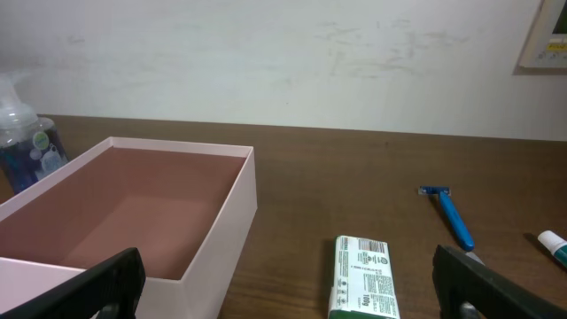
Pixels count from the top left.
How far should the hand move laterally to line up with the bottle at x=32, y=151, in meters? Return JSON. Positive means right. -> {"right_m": -0.327}
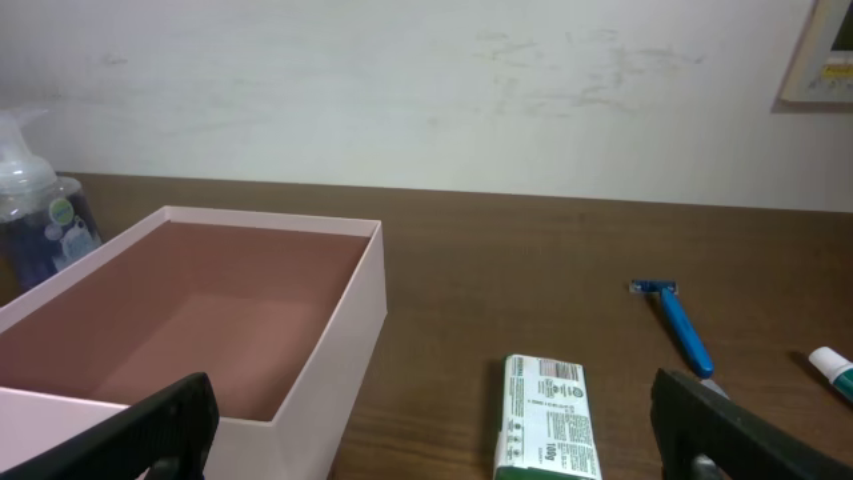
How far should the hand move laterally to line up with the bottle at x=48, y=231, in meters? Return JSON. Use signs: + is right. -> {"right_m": -0.328}
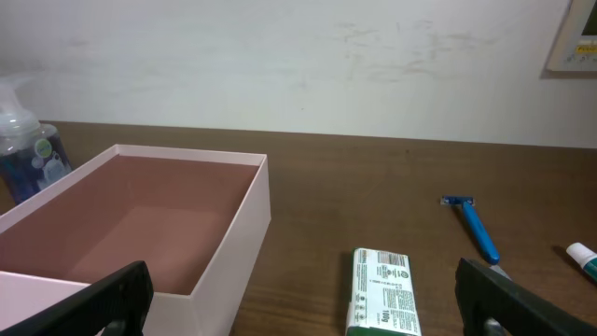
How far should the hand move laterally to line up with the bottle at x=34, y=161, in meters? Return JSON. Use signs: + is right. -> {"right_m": -0.328}
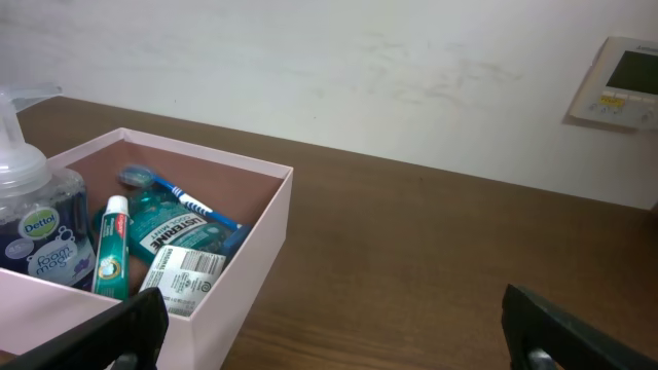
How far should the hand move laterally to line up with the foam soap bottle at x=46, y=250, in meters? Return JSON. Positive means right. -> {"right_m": -0.200}
